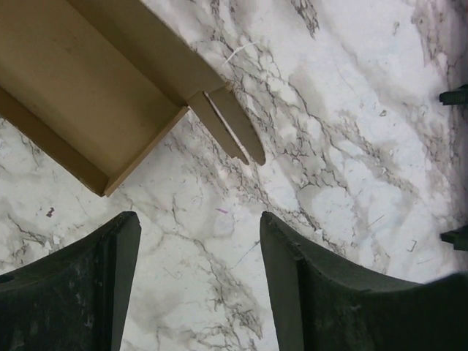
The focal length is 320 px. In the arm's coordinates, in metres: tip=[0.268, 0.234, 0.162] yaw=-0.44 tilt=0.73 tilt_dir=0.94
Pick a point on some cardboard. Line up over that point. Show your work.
Cardboard: pixel (81, 69)
Where the gripper would land: (178, 173)
Gap right in the picture ≈ -0.078 m
Gap up in the picture ≈ 0.090 m
Picture right, in the arm's axes = (cos(yaw), sin(yaw)) = (cos(-0.44), sin(-0.44)) = (0.905, -0.426)
Picture up, in the arm's axes = (-sin(yaw), cos(yaw)) = (0.426, 0.905)
Move = gap right × picture right + gap up × picture up = -0.078 × (0.905, -0.426) + 0.090 × (0.426, 0.905) = (-0.032, 0.115) m
Target = tip + move = (0.268, 0.234) + (-0.032, 0.115) = (0.236, 0.349) m
Distance to move = √((-0.032)² + 0.115²) = 0.119 m
Lined up to begin with (within 0.02 m)? 0.119 ≥ 0.02, so no
